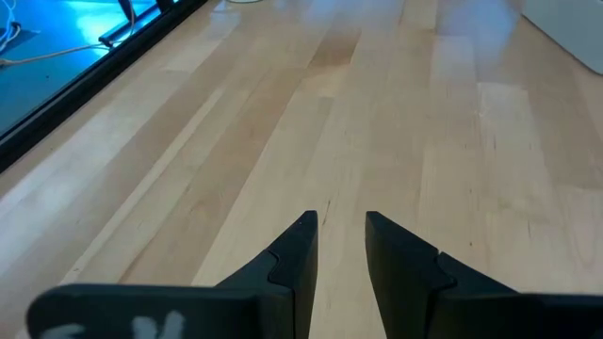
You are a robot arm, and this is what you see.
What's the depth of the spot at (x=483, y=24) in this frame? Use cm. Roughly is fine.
Roughly 41 centimetres from the viewpoint.
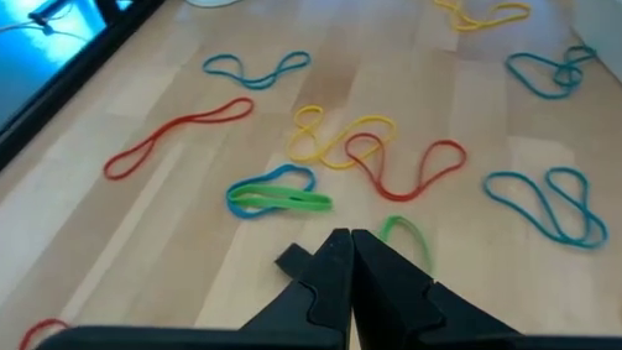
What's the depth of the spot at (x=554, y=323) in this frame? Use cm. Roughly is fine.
Roughly 23 centimetres from the viewpoint.
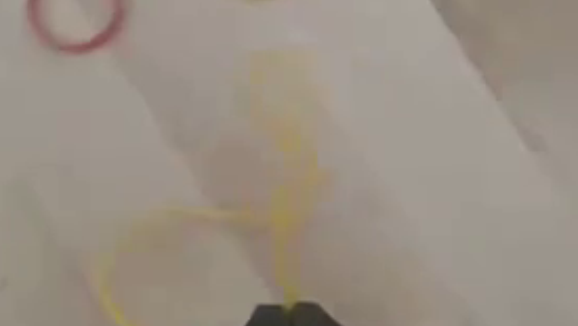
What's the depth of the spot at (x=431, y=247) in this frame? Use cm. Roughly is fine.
Roughly 22 centimetres from the viewpoint.
